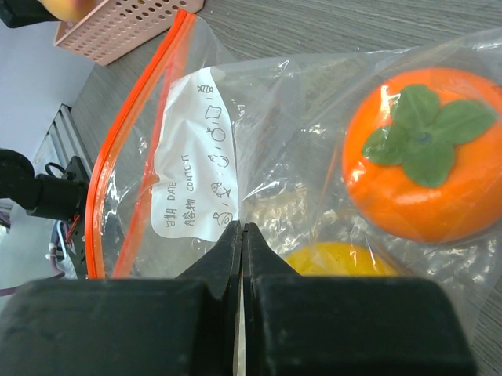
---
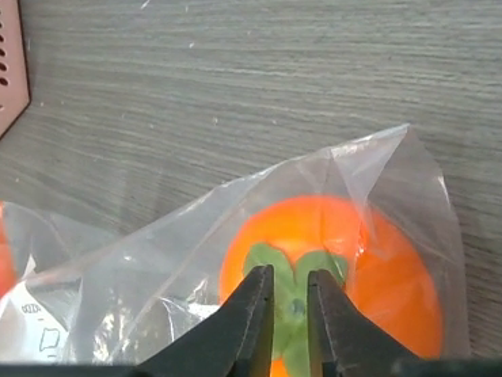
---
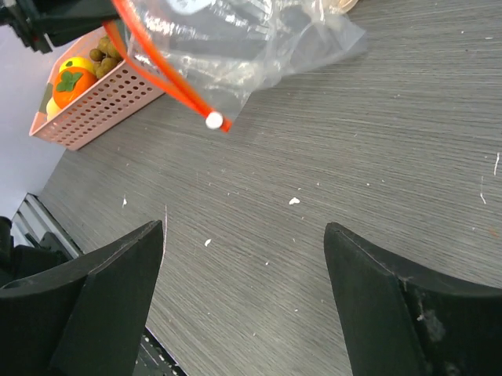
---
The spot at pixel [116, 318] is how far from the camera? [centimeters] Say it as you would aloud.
Ten centimetres
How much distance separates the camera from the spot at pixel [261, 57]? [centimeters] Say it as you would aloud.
Thirty-three centimetres
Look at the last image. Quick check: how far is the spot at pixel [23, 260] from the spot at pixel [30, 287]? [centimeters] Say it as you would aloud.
Forty-five centimetres
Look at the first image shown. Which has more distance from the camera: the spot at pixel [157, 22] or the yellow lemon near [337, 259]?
The spot at pixel [157, 22]
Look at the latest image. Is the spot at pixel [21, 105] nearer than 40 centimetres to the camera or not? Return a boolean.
False
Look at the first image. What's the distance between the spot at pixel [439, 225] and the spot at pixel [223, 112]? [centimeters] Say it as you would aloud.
Thirteen centimetres
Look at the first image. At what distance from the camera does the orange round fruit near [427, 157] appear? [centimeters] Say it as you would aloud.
Fifteen centimetres
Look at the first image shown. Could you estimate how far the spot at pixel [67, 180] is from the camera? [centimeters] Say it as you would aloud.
Fifty-one centimetres
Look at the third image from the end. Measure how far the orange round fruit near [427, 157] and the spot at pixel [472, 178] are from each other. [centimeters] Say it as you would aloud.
Two centimetres
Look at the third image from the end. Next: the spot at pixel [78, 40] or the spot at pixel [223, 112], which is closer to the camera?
The spot at pixel [223, 112]
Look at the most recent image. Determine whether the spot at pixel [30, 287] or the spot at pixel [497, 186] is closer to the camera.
The spot at pixel [30, 287]
